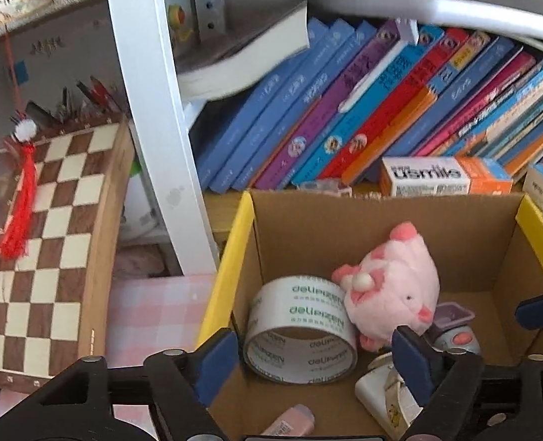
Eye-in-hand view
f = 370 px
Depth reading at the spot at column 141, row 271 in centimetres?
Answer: 45.9
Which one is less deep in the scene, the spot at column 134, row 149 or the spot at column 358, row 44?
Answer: spot at column 358, row 44
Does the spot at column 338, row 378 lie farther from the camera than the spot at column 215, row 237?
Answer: Nope.
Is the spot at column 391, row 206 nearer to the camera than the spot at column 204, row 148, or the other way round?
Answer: spot at column 391, row 206
